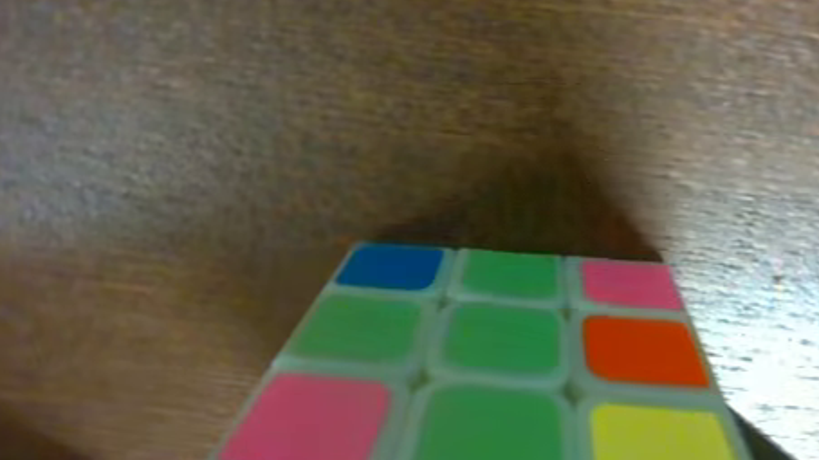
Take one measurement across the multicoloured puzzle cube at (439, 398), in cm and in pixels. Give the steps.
Real size ~ 5.8 cm
Edge pixels: (251, 398), (722, 398)
Size in the image = 722 - 251 = 471 px
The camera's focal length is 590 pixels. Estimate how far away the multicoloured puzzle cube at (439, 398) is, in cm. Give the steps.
Distance from the camera = focal length * real size / size in the image = 590 * 5.8 / 471 = 7.3 cm
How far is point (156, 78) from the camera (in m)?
0.099
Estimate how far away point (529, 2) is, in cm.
8.9
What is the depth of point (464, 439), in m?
0.064
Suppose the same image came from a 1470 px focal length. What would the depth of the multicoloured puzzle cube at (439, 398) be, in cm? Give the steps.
Distance from the camera = focal length * real size / size in the image = 1470 * 5.8 / 471 = 18.1 cm
